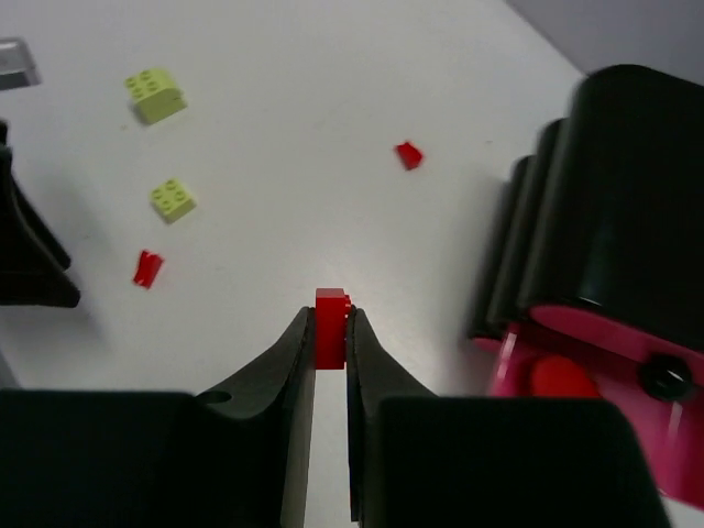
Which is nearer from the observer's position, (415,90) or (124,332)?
(124,332)

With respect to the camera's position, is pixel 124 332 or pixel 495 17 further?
pixel 495 17

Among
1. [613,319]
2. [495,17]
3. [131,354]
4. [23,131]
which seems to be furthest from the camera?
[495,17]

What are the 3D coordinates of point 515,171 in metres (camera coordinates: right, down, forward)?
(0.164, -0.100, 0.432)

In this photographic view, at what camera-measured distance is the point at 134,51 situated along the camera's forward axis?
1.647ft

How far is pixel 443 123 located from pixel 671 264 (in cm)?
30.4

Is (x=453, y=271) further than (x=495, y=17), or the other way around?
(x=495, y=17)

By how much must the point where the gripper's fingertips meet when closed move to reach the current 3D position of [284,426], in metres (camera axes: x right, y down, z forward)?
(-0.004, 0.006, -0.086)

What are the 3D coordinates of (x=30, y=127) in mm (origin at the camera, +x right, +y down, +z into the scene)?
(-352, -157, 465)

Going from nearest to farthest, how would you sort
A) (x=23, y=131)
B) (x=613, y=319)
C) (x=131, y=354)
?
1. (x=613, y=319)
2. (x=131, y=354)
3. (x=23, y=131)

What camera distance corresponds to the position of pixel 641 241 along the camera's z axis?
0.260 meters

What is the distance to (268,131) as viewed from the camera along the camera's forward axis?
48.0 centimetres

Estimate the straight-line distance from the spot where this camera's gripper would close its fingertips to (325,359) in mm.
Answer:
15

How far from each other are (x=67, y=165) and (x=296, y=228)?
25.5cm

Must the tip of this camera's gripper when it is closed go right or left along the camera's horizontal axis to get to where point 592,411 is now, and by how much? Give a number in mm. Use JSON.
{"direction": "right", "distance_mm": 25}

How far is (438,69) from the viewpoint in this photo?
51.8cm

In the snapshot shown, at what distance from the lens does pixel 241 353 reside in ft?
1.335

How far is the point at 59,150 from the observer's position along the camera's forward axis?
0.459 m

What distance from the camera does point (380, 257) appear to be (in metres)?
0.443

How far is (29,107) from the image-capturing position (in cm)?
47.2

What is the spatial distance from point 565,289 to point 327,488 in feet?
0.865

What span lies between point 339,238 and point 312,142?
0.385ft

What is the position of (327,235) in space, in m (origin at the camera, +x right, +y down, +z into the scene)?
(-0.026, -0.036, 0.447)

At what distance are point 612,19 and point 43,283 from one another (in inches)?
23.90

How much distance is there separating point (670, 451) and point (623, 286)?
17.9cm

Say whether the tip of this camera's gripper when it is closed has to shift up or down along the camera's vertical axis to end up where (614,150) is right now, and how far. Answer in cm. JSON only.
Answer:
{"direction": "up", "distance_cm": 9.6}

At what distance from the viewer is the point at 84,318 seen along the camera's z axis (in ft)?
1.338
